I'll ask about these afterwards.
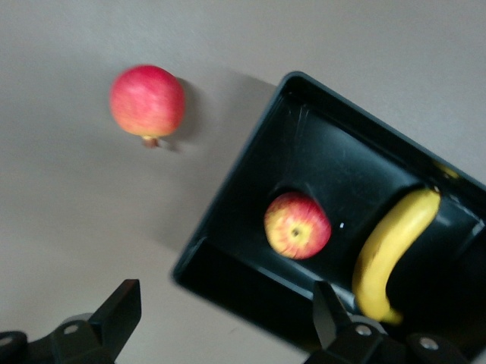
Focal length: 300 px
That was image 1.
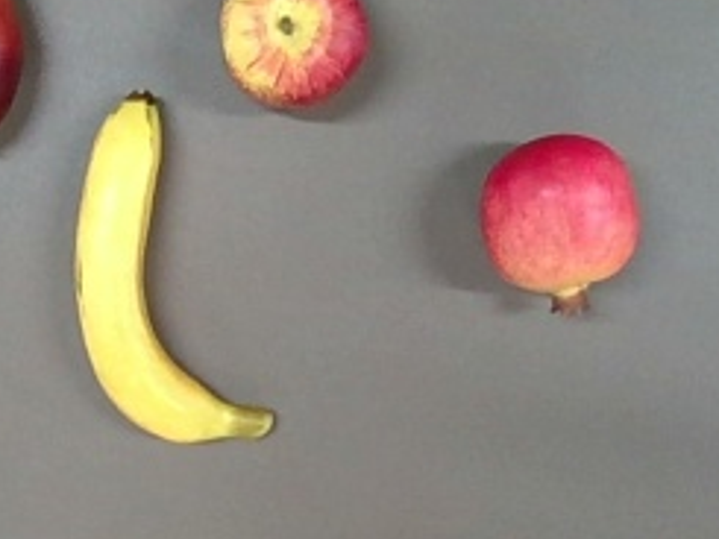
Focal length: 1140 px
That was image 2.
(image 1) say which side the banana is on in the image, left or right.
right

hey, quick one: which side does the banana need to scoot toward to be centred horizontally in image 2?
right

